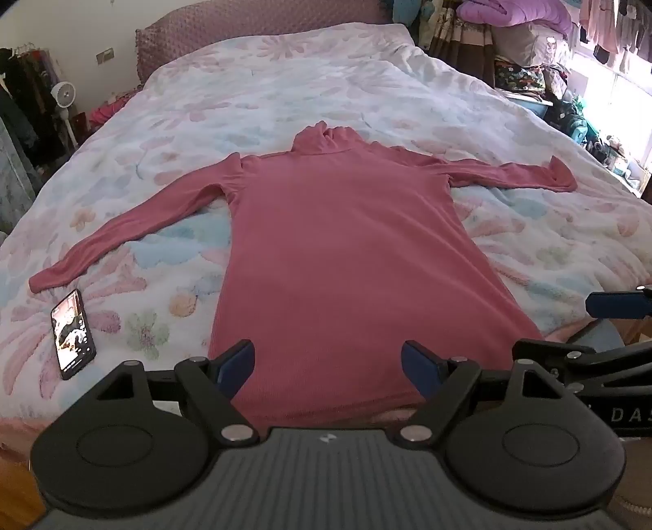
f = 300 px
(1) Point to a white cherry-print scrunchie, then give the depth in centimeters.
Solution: not visible
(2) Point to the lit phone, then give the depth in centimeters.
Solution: <73, 340>, 32.2 cm
